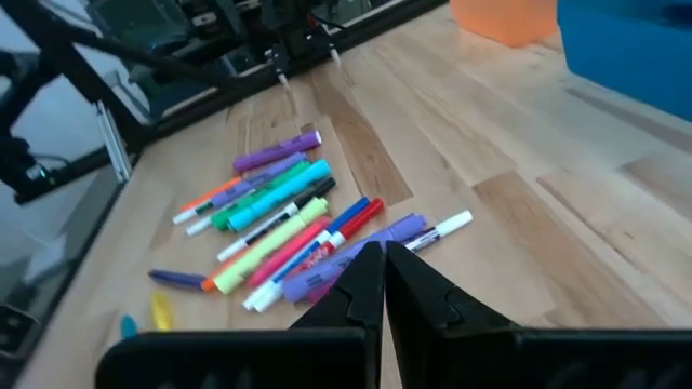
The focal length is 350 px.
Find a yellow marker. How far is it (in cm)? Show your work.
Position in the image: (234, 275)
Opposite edges: (218, 288), (324, 200)
Apparent size = √((324 - 218)² + (288 - 200)²) = 138 px
Real size ≈ 12.3 cm
Distance = focal length · real size / apparent size = 350 · 12.3 / 138 = 31.2 cm
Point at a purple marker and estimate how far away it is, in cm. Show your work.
Position in the image: (306, 141)
Opposite edges: (233, 166), (320, 136)
Apparent size = √((320 - 233)² + (166 - 136)²) = 92 px
Real size ≈ 12.4 cm
Distance = focal length · real size / apparent size = 350 · 12.4 / 92 = 47.2 cm
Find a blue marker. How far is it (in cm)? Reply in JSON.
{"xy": [265, 295], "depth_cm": 28.7}
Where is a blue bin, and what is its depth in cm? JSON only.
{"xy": [625, 36], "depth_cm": 27.7}
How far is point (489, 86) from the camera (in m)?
0.400
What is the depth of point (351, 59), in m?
0.630
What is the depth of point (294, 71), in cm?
67.5
